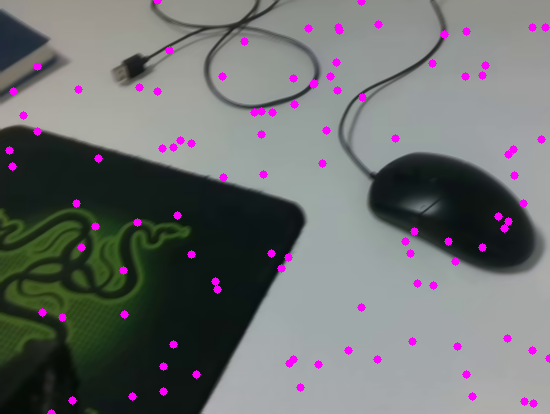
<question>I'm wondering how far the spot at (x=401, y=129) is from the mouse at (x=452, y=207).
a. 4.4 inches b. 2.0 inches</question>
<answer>a.</answer>
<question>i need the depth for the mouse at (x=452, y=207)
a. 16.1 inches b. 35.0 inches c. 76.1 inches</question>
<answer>a.</answer>
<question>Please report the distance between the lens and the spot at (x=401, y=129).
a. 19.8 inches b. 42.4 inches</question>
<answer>a.</answer>
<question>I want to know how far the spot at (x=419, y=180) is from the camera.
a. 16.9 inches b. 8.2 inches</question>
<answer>a.</answer>
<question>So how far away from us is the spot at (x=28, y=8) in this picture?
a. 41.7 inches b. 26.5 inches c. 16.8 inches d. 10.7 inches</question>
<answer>b.</answer>
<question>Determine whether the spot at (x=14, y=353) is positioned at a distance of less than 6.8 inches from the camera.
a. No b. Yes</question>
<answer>a.</answer>
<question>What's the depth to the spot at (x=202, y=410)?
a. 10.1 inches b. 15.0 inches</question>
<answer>b.</answer>
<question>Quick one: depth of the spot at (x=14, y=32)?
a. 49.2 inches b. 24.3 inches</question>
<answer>b.</answer>
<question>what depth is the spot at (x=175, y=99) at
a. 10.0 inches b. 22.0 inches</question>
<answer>b.</answer>
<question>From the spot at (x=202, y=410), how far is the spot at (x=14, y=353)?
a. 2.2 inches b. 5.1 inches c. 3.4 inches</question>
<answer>b.</answer>
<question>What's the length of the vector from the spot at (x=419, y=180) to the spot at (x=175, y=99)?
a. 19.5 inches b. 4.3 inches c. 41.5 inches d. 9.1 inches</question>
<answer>d.</answer>
